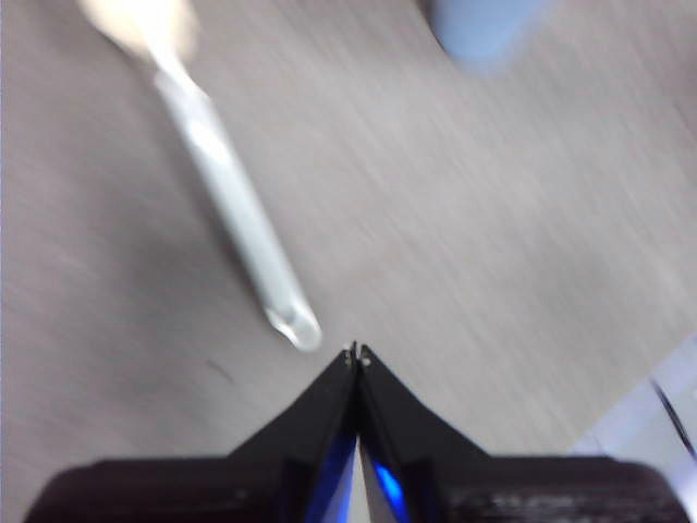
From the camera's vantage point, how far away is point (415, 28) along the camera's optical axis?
363 mm

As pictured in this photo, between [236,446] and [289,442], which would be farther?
[236,446]

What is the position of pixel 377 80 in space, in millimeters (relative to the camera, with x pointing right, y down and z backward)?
(14, -127, -345)

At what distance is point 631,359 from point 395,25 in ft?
0.909

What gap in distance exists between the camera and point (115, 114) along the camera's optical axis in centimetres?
30.4

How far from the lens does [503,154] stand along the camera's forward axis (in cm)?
34.3

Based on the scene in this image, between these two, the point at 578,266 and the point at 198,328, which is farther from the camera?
the point at 578,266

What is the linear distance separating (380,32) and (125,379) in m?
0.283

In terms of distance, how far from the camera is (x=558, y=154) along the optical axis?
1.151 ft

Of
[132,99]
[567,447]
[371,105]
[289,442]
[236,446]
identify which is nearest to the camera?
[289,442]

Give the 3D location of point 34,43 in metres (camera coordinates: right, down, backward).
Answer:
(-0.202, -0.137, -0.309)

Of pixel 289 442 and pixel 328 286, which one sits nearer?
pixel 289 442

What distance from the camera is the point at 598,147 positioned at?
1.177 feet

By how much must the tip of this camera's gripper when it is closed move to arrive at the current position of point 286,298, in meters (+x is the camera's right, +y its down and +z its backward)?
(-0.040, -0.006, -0.152)

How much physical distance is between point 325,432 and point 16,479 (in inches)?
8.98

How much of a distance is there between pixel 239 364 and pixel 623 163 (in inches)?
11.77

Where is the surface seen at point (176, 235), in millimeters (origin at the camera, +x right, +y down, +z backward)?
(-104, -15, -286)

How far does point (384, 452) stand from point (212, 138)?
0.247 metres

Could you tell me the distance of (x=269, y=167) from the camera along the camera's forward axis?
311 mm

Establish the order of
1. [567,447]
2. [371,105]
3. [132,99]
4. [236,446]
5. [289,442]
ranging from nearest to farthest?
1. [289,442]
2. [236,446]
3. [567,447]
4. [132,99]
5. [371,105]

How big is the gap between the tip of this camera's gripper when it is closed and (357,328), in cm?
15.4

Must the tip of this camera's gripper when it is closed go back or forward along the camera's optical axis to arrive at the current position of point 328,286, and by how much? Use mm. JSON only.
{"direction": "forward", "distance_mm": 159}

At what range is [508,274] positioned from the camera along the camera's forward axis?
31.4 cm

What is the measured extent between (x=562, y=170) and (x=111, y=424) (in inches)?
12.57

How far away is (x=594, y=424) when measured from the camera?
0.954 feet

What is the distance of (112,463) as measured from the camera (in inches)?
2.25

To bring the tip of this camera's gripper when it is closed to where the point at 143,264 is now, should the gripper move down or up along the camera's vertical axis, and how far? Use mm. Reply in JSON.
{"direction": "up", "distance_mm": 26}
